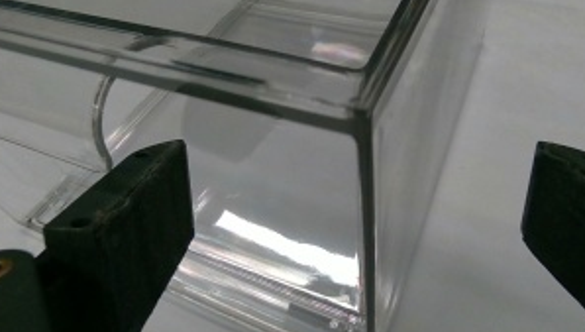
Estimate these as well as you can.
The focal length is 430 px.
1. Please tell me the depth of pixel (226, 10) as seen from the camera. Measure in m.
about 0.273 m
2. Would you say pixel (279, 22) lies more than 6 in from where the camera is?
yep
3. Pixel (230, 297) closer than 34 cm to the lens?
yep
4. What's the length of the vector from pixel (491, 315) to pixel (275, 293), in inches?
about 2.9 in
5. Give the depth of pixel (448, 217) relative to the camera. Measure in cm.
about 16.3 cm
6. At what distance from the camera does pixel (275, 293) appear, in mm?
about 153 mm
